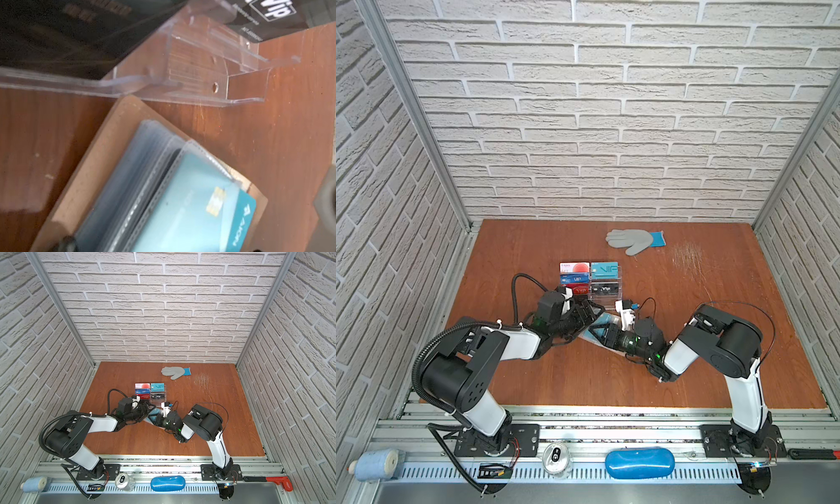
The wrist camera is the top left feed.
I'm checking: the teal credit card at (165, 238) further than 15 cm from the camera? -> no
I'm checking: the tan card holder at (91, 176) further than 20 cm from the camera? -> no
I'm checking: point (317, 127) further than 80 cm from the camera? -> no
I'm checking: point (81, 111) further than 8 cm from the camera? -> yes
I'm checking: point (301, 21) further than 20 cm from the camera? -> no
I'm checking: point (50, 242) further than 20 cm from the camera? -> no
